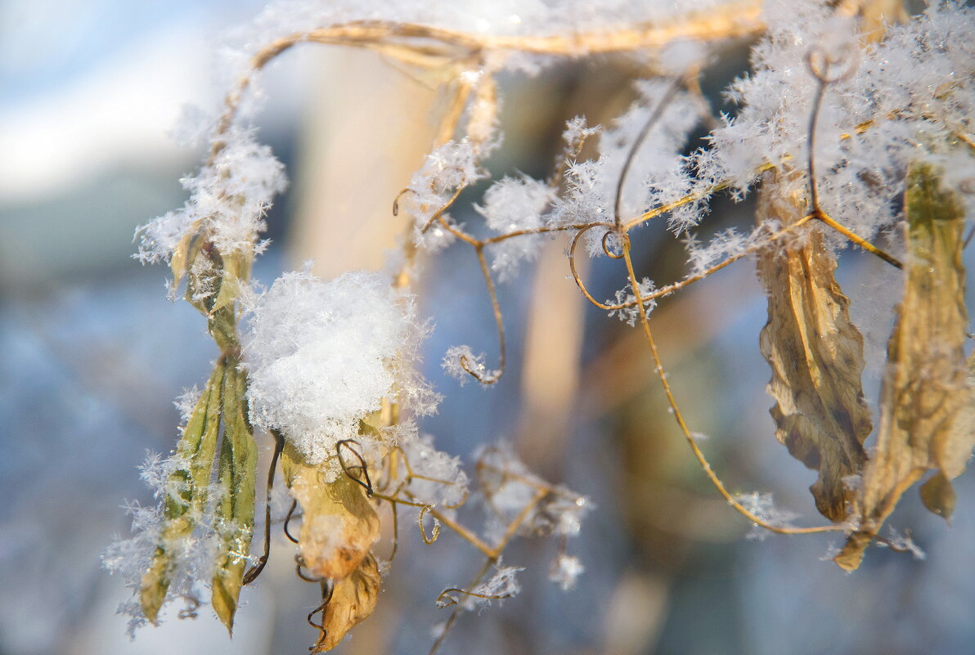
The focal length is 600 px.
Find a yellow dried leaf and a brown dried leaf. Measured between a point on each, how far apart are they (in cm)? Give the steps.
Yellow dried leaf: pixel (920, 370), depth: about 6.1 cm
Brown dried leaf: pixel (811, 358), depth: about 7.1 cm
Difference in the image plane: about 0.6 cm
Depth difference = 7.1 - 6.1 = 1.0 cm
Distance = sqrt(difference in the image plane^2 + depth difference^2) = sqrt(0.6^2 + 1.0^2) = 1.2 cm
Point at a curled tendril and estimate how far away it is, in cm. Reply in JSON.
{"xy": [267, 512], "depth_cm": 7.3}
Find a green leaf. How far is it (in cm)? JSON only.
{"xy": [234, 495], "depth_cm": 6.9}
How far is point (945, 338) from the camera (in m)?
0.060
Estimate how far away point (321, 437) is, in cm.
6.9
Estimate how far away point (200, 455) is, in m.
0.069
